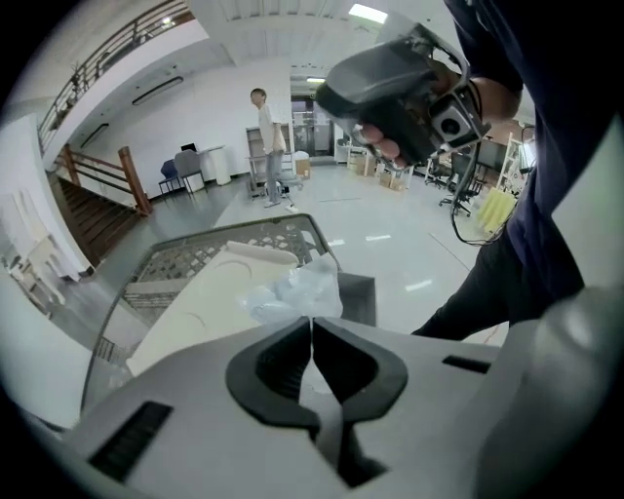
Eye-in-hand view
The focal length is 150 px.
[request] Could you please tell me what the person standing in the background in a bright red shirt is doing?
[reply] The shirt is pale, not red; they're standing.
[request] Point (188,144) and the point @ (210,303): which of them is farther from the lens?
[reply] point (188,144)
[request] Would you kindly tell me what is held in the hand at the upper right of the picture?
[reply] It is a dark handheld device with a camera-like lens and a cable.
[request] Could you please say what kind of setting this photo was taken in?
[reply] A large indoor workspace with a shiny floor.
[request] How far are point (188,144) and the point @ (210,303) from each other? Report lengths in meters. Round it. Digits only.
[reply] 3.7
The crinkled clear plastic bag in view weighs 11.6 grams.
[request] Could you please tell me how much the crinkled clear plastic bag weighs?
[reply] The clear plastic bag weighs 11.6 grams.
